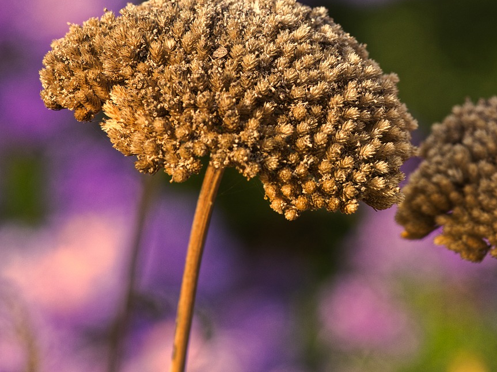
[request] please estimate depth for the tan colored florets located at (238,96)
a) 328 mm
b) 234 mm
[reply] b)
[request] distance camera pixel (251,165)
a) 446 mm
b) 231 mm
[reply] b)
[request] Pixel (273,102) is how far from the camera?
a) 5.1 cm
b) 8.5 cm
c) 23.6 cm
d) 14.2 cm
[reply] c)
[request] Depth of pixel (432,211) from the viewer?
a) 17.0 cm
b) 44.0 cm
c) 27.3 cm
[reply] c)
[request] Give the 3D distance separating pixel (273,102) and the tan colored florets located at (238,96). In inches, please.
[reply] 0.3 in
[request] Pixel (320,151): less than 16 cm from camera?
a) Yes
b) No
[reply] b)
